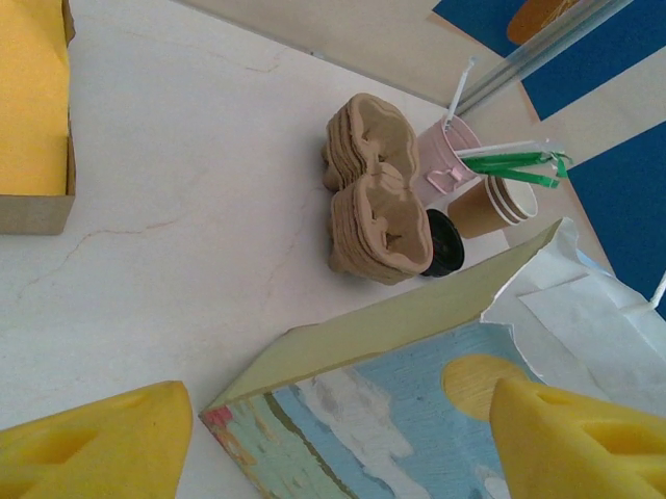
Is the separation between the point at (x=489, y=156) and the camera under 30cm?
nope
Tell me the distance between the camera and the point at (x=359, y=136).
43.8cm or so.
Which is at less depth: the point at (x=183, y=193) or the point at (x=412, y=168)?
The point at (x=183, y=193) is in front.
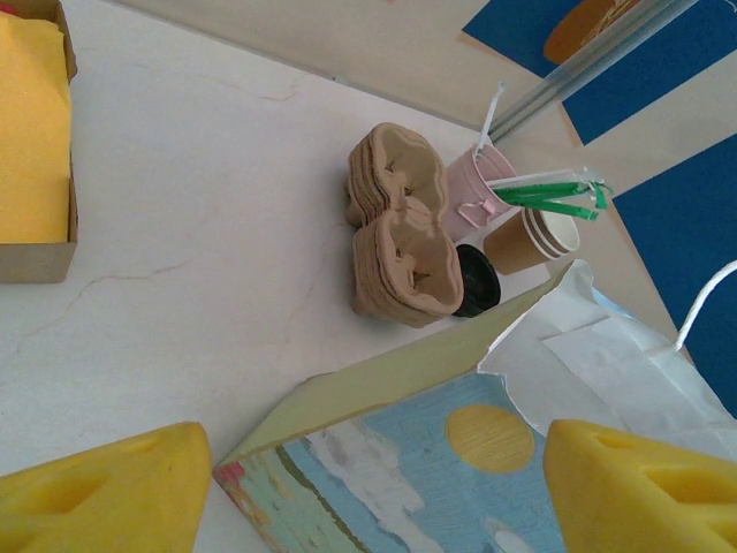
Is the separation between the point at (x=669, y=293) and the camera under 180cm?
yep
Tell me the distance between the camera and the point at (x=7, y=146).
29.7cm or so.
Which is at less depth: the point at (x=576, y=188) or the point at (x=475, y=23)?
The point at (x=576, y=188) is in front.
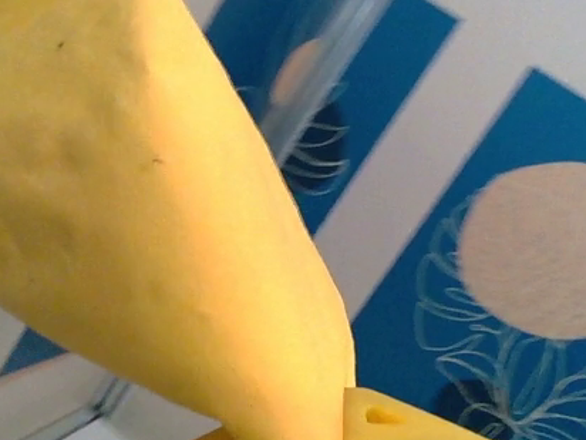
Is the separation between the point at (x=194, y=39) and the camera under 4cm?
nope
Tell me the distance between the camera and the point at (x=317, y=26).
72.9cm or so.
Which is at less depth: the point at (x=448, y=153) or the point at (x=224, y=351)?
The point at (x=224, y=351) is in front.
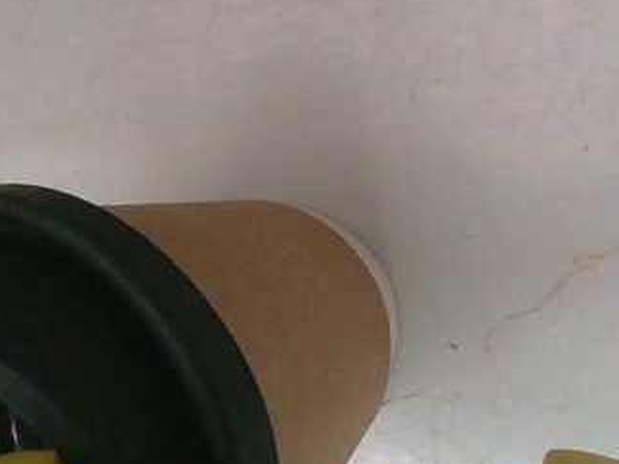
Is the separation between the point at (x=50, y=96) and the camera under 11cm?
nope
Tell me the distance between the camera and the point at (x=581, y=8).
15.2cm or so.
Which is at less depth: the point at (x=507, y=81) or the point at (x=405, y=445)?
The point at (x=507, y=81) is in front.
